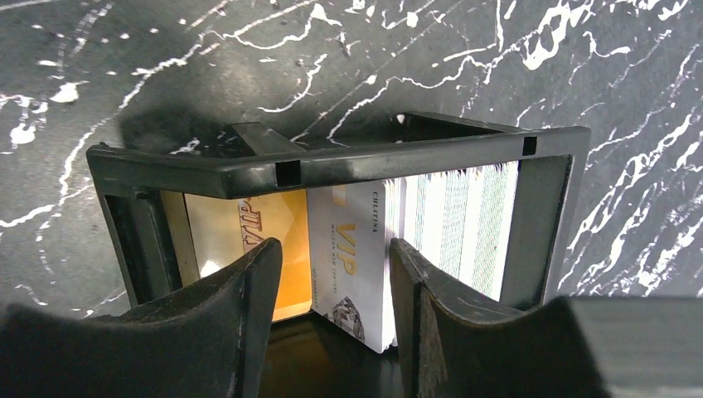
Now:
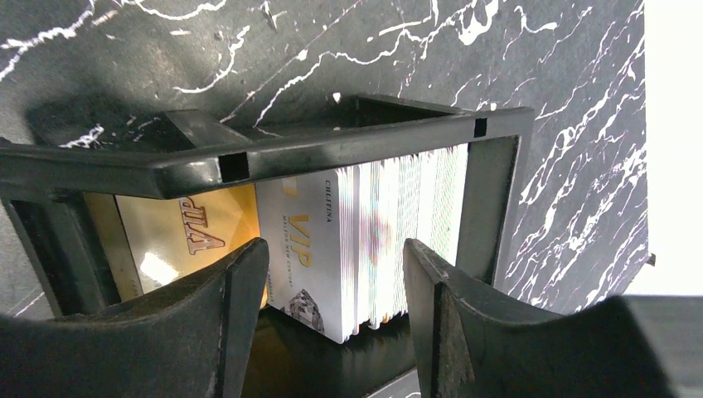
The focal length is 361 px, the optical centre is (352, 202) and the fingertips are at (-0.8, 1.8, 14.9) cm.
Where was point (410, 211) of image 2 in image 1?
[456, 226]
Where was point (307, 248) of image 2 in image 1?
[352, 256]
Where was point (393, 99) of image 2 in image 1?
[445, 116]
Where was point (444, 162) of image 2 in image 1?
[493, 180]
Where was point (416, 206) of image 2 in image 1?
[462, 222]
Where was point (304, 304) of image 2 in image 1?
[347, 312]
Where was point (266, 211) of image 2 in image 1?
[316, 219]
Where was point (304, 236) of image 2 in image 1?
[350, 245]
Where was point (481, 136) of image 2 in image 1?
[530, 154]
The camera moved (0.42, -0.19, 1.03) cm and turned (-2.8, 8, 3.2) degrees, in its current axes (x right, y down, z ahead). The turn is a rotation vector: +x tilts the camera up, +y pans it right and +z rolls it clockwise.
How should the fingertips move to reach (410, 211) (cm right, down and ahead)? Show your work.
In image 1: (456, 226)
Lens distortion: small
Without the rotation = (456, 226) rotated by (2.8, -8, -3.2) degrees = (404, 204)
Shift in y = 204 − 211 = -7 px, too small to triangulate
Estimated depth ≈ 15.2 cm
Right of the camera = (x − centre x) × depth / focal length = (410 − 352) × 15.2 / 361 = 2.4 cm
Down from the camera = (y − centre y) × depth / focal length = (211 − 202) × 15.2 / 361 = 0.4 cm
Offset = (right, down, depth) − fingertips = (2.4, 0.4, 15.2) − (-0.8, 1.8, 14.9) = (3.2, -1.4, 0.3) cm
Between the fingers? maybe
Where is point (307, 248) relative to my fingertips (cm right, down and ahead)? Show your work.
In image 1: (352, 256)
Lens distortion: too large to triangulate
Estimated depth ≈ 15.5 cm
Right of the camera = (x − centre x) × depth / focal length = (307 − 352) × 15.5 / 361 = -1.9 cm
Down from the camera = (y − centre y) × depth / focal length = (248 − 202) × 15.5 / 361 = 2.0 cm
Offset = (right, down, depth) − fingertips = (-1.9, 2.0, 15.5) − (-0.8, 1.8, 14.9) = (-1.1, 0.2, 0.6) cm
Between the fingers? yes
